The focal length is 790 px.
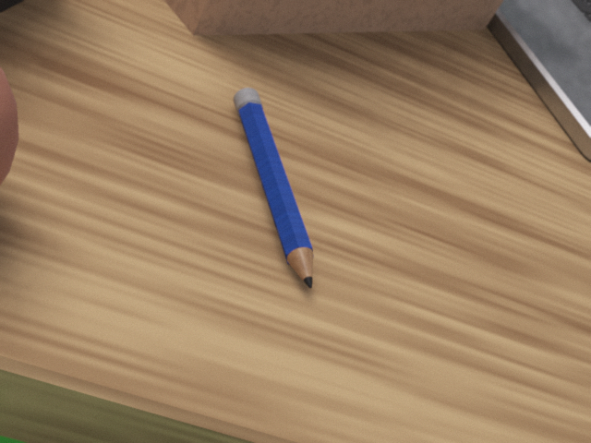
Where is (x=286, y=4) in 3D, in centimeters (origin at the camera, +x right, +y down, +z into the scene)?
(-0.4, -8.8, 32.1)

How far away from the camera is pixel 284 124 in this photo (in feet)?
0.939

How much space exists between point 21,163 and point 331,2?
0.558 ft

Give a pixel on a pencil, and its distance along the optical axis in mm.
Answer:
(275, 185), 245 mm

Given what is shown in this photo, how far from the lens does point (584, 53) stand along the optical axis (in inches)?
17.47

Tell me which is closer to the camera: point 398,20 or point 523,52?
point 398,20

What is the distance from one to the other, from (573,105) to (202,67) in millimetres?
193

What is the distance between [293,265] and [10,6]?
131mm

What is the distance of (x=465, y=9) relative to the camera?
0.409 meters

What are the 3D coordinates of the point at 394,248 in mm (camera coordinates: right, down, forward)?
(33, 9, 262)

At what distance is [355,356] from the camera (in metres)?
0.220

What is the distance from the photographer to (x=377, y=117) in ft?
1.044

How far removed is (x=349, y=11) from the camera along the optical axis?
0.350 m

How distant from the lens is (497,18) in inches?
17.01

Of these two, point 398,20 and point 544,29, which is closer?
point 398,20

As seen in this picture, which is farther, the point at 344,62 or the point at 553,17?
the point at 553,17

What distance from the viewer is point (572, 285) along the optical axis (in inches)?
11.52
